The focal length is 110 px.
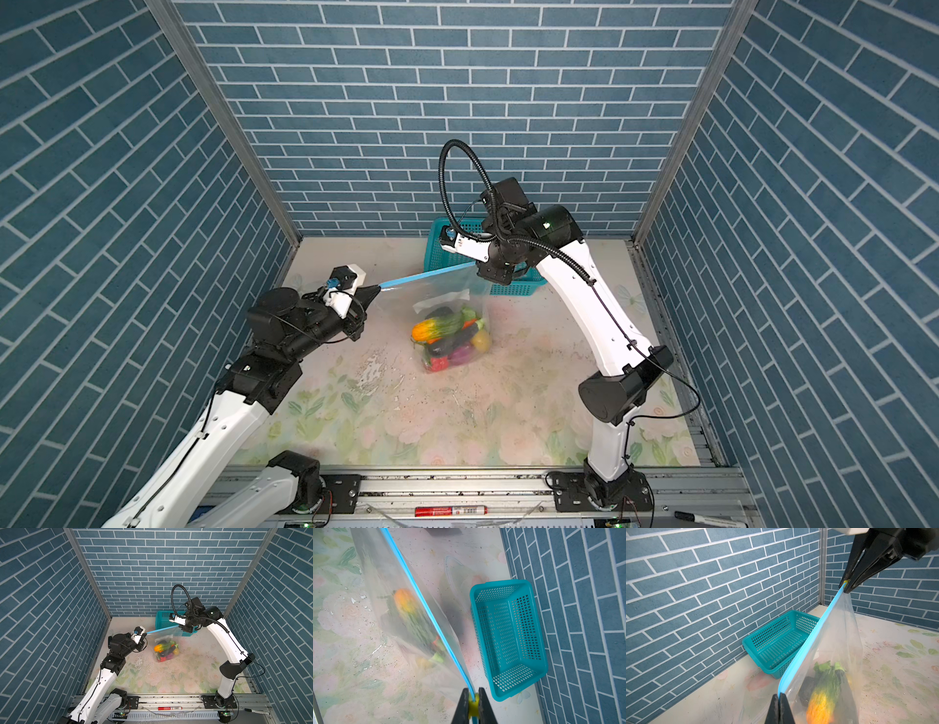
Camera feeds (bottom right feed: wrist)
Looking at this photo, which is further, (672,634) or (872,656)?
(872,656)

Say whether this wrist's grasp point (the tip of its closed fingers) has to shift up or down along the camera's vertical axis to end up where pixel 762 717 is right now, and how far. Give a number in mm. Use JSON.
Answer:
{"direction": "down", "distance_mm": 205}

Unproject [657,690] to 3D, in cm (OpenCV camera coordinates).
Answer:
(-48.7, 20.4, 43.9)

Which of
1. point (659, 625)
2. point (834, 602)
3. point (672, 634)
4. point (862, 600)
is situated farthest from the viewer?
point (862, 600)

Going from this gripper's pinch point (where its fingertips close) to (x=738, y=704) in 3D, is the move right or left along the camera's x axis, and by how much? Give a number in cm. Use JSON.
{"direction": "left", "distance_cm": 14.7}

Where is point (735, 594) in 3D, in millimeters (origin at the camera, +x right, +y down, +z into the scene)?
(-190, -171, 489)

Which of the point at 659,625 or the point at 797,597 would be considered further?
the point at 797,597

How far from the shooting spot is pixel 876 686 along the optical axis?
0.361 meters

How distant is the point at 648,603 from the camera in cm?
34.6

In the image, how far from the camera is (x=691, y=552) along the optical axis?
0.363 meters

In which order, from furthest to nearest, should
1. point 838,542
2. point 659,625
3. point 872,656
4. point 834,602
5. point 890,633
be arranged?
point 838,542
point 890,633
point 872,656
point 659,625
point 834,602

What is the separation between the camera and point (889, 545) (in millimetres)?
125

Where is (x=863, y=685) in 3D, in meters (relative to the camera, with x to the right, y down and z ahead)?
(0.290, 0.159, 0.371)

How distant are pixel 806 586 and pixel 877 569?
24.82 inches

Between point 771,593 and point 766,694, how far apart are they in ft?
1.520

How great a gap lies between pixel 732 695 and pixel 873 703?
492mm

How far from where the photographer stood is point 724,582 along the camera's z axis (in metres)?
0.449

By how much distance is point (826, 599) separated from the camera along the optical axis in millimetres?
866

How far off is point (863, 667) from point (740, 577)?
23.77 inches

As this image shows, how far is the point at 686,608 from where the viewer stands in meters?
0.405

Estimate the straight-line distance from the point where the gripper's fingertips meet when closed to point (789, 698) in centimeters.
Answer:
1.2

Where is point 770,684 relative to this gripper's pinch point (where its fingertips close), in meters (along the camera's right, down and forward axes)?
(-0.031, 0.137, 0.354)

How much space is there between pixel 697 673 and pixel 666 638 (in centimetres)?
19.3

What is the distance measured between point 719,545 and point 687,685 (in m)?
0.567

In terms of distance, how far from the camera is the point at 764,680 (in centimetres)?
47.0

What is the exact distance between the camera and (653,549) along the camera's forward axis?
0.317 m

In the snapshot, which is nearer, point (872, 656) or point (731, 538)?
point (731, 538)
